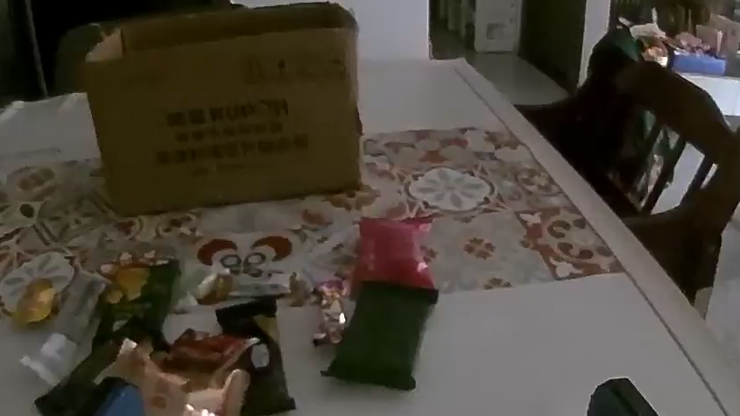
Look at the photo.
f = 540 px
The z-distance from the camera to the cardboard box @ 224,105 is 41.8 centimeters.
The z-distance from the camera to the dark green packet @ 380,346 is 30.6 centimeters.
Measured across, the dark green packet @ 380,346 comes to 4.4 centimeters.
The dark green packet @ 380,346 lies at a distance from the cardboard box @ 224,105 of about 23.4 centimeters.
